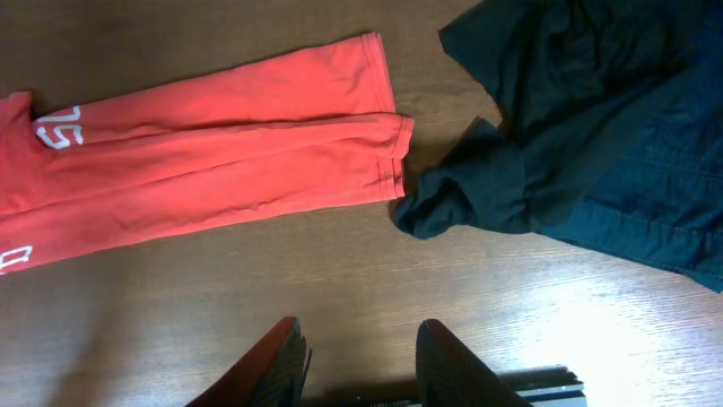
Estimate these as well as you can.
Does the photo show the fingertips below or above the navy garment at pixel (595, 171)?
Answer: below
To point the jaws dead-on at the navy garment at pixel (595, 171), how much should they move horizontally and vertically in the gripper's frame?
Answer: right 21.4 cm, down 4.0 cm
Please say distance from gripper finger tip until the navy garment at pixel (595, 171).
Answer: 32.7 cm
